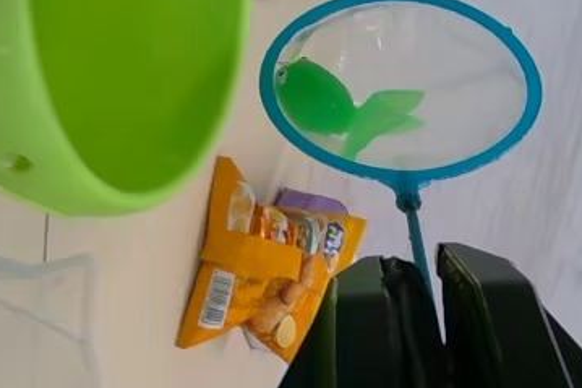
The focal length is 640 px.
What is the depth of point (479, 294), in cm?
7.3
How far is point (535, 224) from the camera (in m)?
0.683
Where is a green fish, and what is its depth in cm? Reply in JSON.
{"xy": [315, 101], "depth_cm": 17.1}
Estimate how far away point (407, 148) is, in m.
0.167
